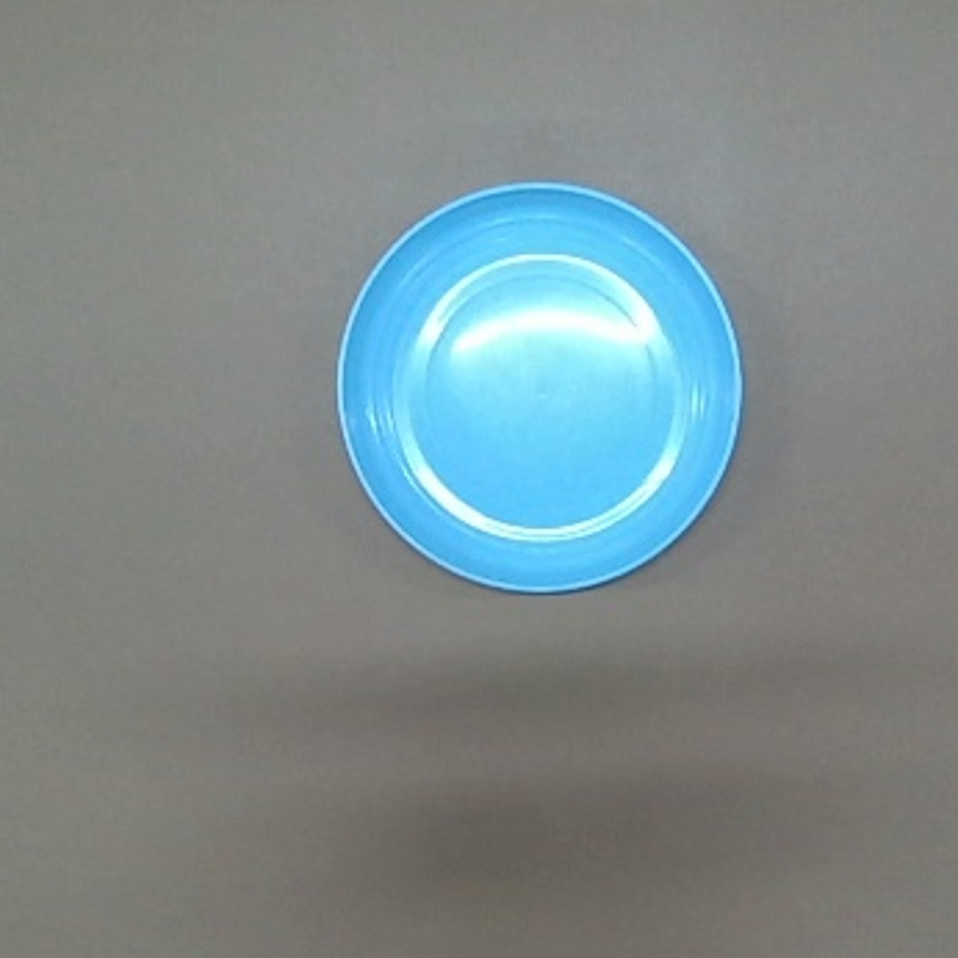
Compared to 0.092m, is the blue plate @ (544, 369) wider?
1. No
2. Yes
2. Yes
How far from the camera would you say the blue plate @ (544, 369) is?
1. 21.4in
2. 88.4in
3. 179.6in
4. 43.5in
1. 21.4in
